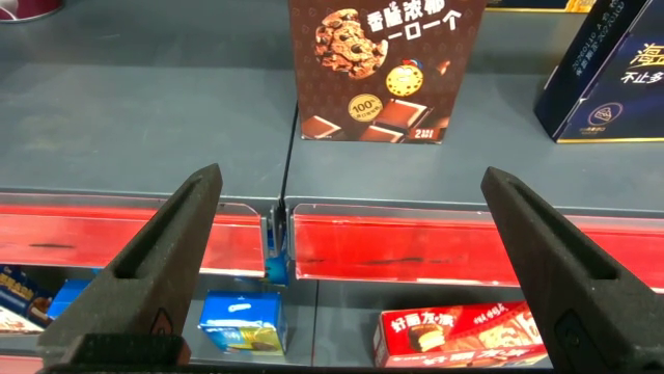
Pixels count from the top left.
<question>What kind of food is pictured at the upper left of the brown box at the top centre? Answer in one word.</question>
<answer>Cookie</answer>
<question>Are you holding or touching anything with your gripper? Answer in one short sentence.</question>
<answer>No, there is nothing between your gripper's fingers.</answer>
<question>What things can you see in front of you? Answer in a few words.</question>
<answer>Snack boxes on grey shelves with red edge strips</answer>
<question>How far off is the brown cookie box at (386, 68) from the dark blue box at (607, 68)? Answer in mm. No need to be exact.</question>
<answer>In the real scene, the dark blue box at (607, 68) and the brown cookie box at (386, 68) are separated by 120 mm, point to point.</answer>
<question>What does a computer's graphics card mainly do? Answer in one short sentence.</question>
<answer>It produces the images that are shown on the computer's screen.</answer>
